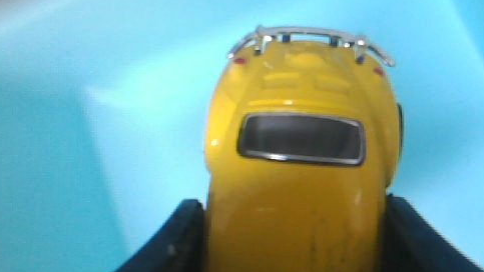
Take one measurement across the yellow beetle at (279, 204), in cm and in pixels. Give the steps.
True size: about 3.7 cm
Edge pixels: (207, 200), (384, 211)
Apparent size = sqrt((384 - 207)^2 + (211 - 200)^2) = 177 px
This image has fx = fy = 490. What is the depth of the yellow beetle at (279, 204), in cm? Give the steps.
Depth = focal length * true size / apparent size = 490 * 3.7 / 177 = 10.2 cm
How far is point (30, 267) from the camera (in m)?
0.212
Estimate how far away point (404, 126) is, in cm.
25.7
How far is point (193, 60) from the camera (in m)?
0.282
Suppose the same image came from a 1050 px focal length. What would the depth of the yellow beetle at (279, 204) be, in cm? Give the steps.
Depth = focal length * true size / apparent size = 1050 * 3.7 / 177 = 21.9 cm
